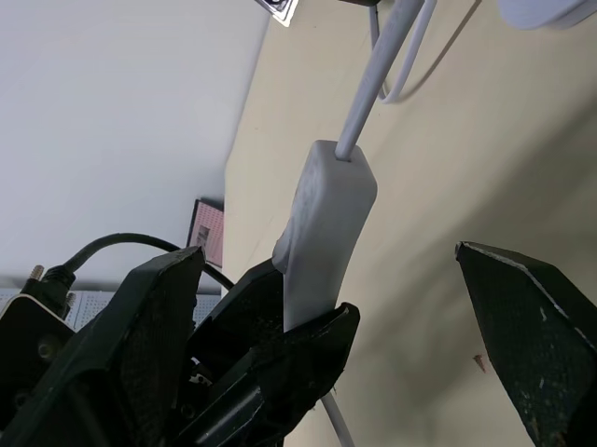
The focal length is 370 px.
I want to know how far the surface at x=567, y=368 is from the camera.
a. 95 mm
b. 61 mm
b. 61 mm
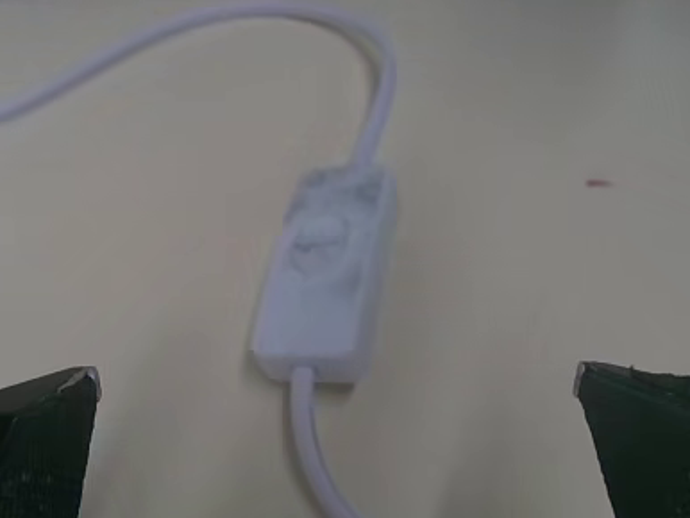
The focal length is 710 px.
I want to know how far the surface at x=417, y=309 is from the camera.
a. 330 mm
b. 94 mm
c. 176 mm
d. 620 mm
c. 176 mm
